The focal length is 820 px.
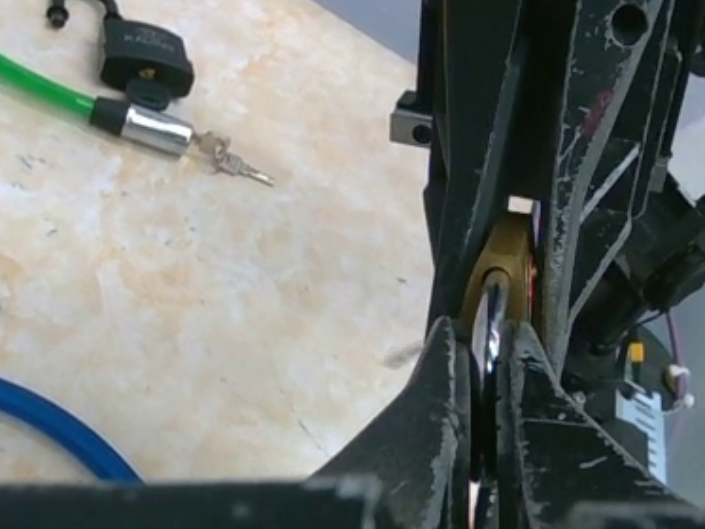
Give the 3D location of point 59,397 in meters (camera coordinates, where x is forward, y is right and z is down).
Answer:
(0.403, -0.132, 0.061)

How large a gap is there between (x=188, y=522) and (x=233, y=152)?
0.542 metres

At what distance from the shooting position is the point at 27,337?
0.416 m

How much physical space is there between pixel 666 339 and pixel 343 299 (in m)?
0.300

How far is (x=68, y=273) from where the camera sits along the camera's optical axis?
1.473 ft

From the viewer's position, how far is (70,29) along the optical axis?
58.0cm

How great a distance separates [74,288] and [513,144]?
323mm

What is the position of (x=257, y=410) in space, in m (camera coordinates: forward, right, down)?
(0.442, -0.047, 0.076)

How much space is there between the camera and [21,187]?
18.60 inches

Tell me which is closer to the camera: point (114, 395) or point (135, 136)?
point (114, 395)

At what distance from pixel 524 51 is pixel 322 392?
0.319 metres

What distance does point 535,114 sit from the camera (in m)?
0.175

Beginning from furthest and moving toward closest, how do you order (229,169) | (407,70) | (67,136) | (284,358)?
(407,70) > (229,169) > (67,136) > (284,358)

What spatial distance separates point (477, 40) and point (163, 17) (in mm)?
511

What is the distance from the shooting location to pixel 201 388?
43.7 cm

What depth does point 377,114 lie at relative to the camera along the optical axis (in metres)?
0.682

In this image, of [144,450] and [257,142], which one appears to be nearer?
[144,450]

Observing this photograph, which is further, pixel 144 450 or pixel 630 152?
pixel 144 450

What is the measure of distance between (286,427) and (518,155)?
298 mm

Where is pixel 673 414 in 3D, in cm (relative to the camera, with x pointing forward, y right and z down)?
(59.0, 24.2, 11.4)

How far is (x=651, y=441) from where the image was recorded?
551 millimetres

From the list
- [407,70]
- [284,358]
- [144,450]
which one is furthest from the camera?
[407,70]

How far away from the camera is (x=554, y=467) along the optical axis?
8.6 cm
